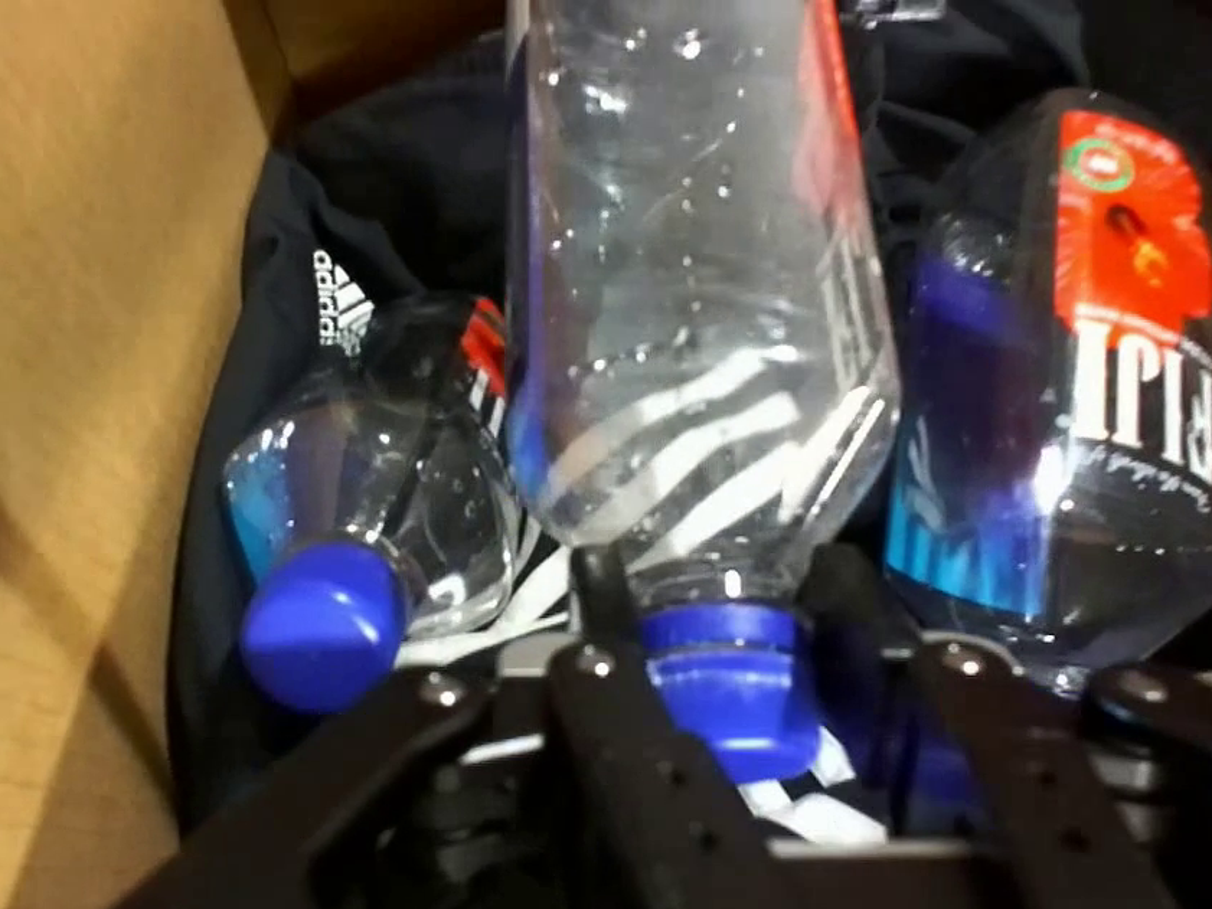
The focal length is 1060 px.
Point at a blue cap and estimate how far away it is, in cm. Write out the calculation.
Location: (326, 614)
Edges: (257, 682), (392, 572)
Size in pixels = sqrt((392 - 257)^2 + (682 - 572)^2) = 174 px
True size: about 3.4 cm
Depth = focal length * true size / size in pixels = 1060 * 3.4 / 174 = 20.7 cm
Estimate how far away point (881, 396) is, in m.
0.166
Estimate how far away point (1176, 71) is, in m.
0.306
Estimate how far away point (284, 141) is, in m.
0.363
